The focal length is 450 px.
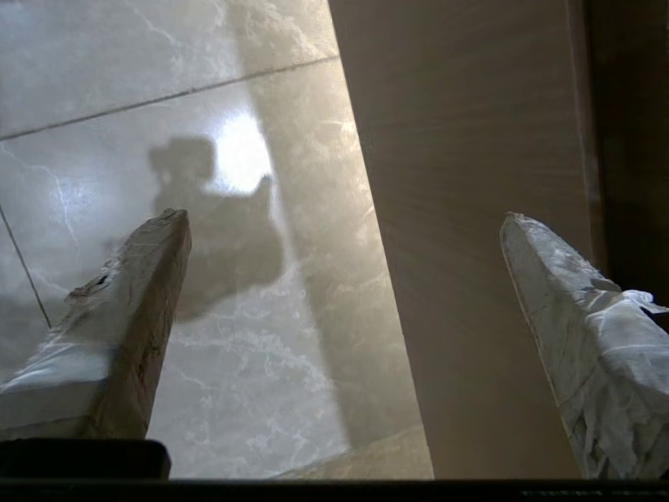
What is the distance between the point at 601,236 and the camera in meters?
0.173

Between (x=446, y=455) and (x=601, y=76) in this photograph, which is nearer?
(x=601, y=76)

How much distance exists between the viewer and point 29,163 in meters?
0.513

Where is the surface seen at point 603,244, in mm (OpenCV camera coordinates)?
(100, -2, 173)

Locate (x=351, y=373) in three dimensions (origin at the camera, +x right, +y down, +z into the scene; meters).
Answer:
(0.024, 0.179, 0.664)

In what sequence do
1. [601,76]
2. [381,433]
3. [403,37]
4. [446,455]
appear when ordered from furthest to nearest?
[381,433] → [446,455] → [403,37] → [601,76]

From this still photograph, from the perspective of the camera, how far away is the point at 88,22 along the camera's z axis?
49.8 cm

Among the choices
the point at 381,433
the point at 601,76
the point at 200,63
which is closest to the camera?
the point at 601,76

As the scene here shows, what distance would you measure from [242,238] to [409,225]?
0.975 feet

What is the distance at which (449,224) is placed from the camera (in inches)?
11.30

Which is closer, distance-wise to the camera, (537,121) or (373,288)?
(537,121)

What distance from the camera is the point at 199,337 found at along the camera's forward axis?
23.70 inches

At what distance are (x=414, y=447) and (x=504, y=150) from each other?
572 mm

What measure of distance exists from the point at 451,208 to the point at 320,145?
33.9 cm

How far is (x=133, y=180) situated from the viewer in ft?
1.783

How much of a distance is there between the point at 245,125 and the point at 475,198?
386 mm

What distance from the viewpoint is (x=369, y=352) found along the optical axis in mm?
665

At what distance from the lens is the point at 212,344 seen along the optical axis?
1.994ft

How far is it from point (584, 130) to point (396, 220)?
0.702ft

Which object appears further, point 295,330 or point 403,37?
point 295,330

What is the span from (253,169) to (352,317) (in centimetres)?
24.9

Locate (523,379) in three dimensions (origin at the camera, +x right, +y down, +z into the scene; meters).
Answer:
(0.098, 0.067, 0.240)

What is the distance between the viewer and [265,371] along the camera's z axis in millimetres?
633
